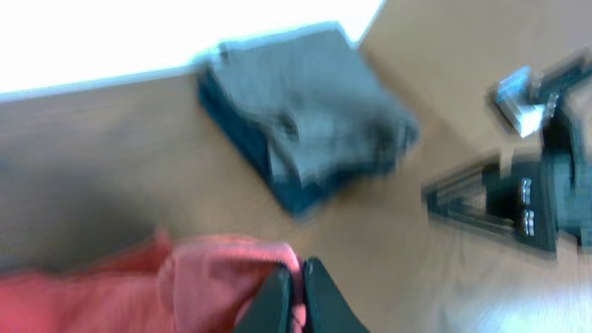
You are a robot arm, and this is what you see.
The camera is 33.3 cm above the table.
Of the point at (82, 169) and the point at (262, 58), the point at (262, 58) is higher.
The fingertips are 24.5 cm off the table.
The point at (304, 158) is 9.0 cm above the table.
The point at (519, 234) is 21.7 cm above the table.
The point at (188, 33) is 6.3 cm above the table.
